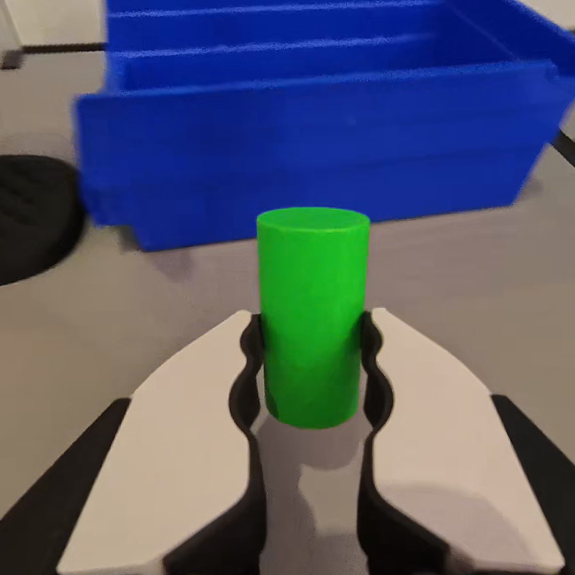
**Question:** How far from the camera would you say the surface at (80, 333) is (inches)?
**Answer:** about 9.9 in

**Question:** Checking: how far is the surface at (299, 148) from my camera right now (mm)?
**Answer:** about 260 mm

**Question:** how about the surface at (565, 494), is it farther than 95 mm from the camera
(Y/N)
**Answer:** N

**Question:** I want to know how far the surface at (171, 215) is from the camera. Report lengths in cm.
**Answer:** about 27.9 cm

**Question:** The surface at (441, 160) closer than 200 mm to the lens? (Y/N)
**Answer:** N

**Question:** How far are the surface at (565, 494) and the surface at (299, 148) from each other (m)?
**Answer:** about 0.225 m

